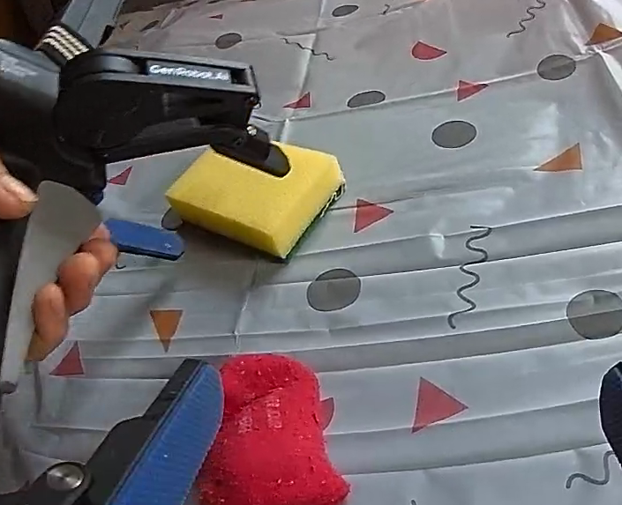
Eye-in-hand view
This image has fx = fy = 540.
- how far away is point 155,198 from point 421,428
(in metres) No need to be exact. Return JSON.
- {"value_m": 0.27}
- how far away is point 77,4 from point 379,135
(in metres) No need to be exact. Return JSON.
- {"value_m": 0.23}
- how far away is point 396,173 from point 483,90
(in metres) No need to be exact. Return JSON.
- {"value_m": 0.11}
